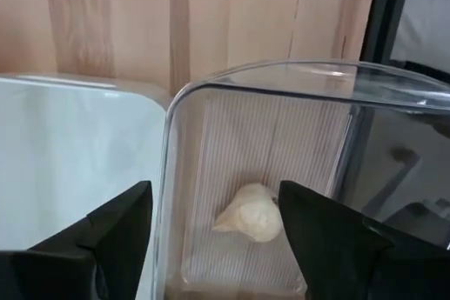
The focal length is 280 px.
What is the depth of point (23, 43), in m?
0.220
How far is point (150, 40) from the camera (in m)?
0.214
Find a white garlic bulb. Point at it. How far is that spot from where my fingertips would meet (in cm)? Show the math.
Where the fingertips would meet: at (216, 195), depth: about 11.0 cm
White garlic bulb: at (251, 217), depth: about 22.4 cm
Forward = object depth - fingertip depth = 22.4 - 11.0 = 11.4 cm
Right of the fingertips: about 3.9 cm
Down from the fingertips: about 3.8 cm
Distance = sqrt(forward^2 + right^2 + down^2) = sqrt(11.4^2 + 3.9^2 + 3.8^2) = 12.6 cm
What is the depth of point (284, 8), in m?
0.202
